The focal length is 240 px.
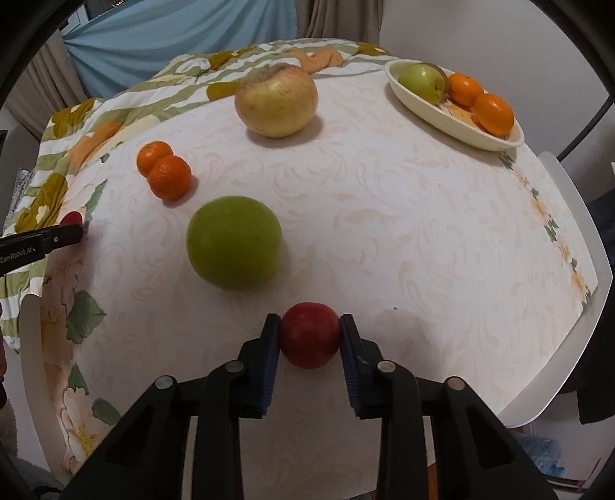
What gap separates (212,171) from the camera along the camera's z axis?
7.06 inches

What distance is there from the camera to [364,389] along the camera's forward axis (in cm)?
7.0

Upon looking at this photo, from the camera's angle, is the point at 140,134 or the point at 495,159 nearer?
the point at 495,159

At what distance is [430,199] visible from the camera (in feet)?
0.538

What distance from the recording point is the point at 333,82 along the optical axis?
0.239 metres

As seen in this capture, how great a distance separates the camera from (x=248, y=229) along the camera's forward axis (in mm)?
104

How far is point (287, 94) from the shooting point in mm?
144

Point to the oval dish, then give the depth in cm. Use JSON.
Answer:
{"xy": [430, 112], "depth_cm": 17.4}

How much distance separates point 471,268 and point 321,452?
15.7cm

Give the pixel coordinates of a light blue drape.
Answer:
[173,46]

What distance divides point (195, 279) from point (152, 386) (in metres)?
0.090

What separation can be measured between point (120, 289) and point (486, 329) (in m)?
0.272

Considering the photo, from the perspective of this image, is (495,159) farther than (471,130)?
Yes

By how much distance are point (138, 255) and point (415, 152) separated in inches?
10.03

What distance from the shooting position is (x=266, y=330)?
0.102 metres

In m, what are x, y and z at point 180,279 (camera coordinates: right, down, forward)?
(-0.087, 0.011, 0.143)

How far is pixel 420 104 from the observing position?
0.577 feet

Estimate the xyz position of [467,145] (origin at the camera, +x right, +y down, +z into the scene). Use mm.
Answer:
(178, -132, 195)

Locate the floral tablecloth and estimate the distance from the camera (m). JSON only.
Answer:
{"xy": [384, 215], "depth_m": 0.159}

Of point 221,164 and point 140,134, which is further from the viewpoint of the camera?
point 140,134
